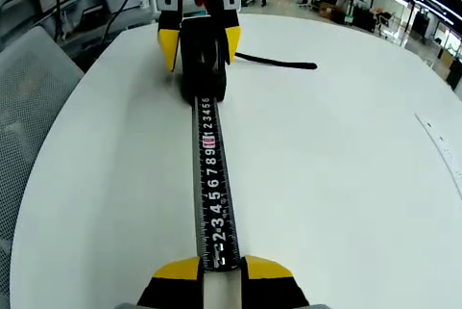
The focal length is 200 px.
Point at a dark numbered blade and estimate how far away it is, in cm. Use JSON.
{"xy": [218, 244], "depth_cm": 12.3}
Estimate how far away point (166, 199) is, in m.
0.156
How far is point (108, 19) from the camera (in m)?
0.843
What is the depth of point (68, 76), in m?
0.273
